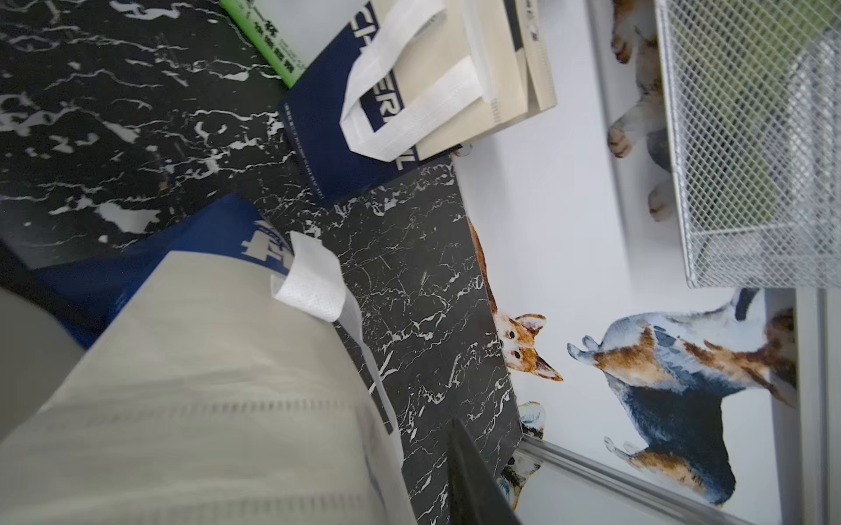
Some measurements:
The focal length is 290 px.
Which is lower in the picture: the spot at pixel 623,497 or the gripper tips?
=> The spot at pixel 623,497.
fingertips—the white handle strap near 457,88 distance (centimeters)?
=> About 20.3 centimetres.
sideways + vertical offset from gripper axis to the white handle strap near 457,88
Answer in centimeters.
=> 3.2 centimetres to the right and 10.0 centimetres up.
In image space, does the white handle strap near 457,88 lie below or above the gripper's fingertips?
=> Above.
